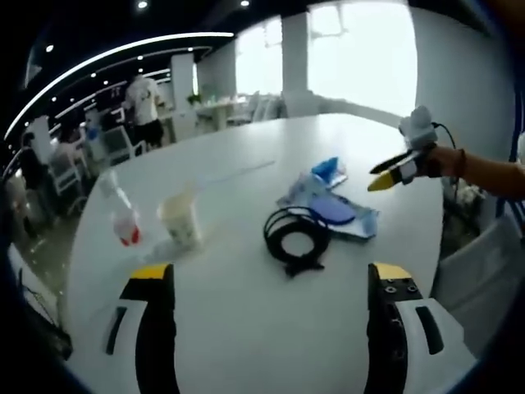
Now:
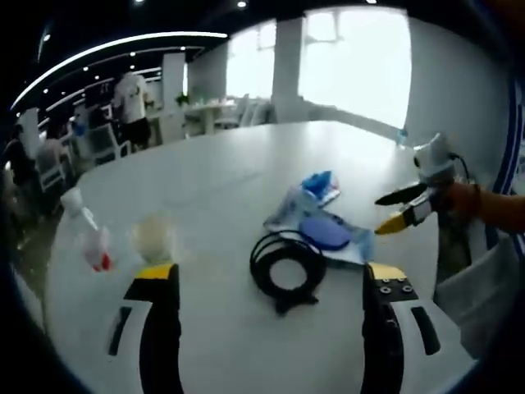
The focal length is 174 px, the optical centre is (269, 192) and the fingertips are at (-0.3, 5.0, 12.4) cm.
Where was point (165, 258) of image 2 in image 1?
[189, 231]
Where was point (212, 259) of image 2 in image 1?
[230, 232]
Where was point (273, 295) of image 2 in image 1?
[284, 261]
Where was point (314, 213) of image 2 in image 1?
[322, 195]
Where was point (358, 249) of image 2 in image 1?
[362, 223]
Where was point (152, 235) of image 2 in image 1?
[177, 212]
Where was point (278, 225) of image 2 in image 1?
[289, 204]
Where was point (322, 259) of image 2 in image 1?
[328, 232]
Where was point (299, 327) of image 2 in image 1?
[306, 288]
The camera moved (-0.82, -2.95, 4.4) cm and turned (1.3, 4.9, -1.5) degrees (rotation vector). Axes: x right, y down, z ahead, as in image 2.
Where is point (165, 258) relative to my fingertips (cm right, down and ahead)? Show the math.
In image 1: (189, 231)
Lens distortion: too large to triangulate
Depth by eye ≈ 20.9 cm
Right of the camera ≈ -15.3 cm
Down from the camera ≈ 9.7 cm
From the fingertips = (right, down, depth) − fingertips = (-15.3, 9.7, 20.9) − (-0.3, 5.0, 12.4) = (-15.0, 4.7, 8.5) cm
Would closing now pinch that exact spot? no
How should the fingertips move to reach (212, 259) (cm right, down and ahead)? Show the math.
In image 1: (230, 232)
Lens distortion: too large to triangulate
Depth by eye ≈ 26.1 cm
Right of the camera ≈ -9.4 cm
Down from the camera ≈ 11.0 cm
From the fingertips = (right, down, depth) − fingertips = (-9.4, 11.0, 26.1) − (-0.3, 5.0, 12.4) = (-9.1, 6.0, 13.7) cm
Would closing now pinch that exact spot? no
